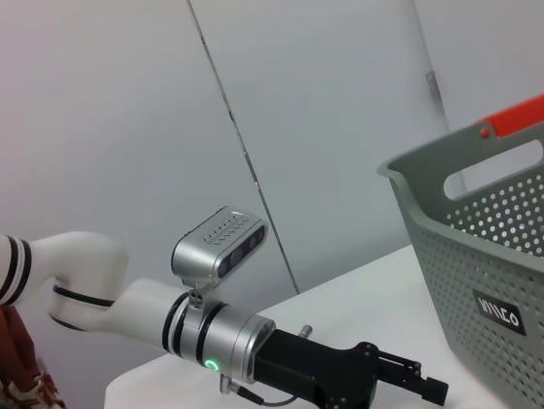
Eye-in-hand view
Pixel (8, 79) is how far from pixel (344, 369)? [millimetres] approx 619 millimetres
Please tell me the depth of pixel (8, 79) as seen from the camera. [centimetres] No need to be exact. Estimated at 82 centimetres.
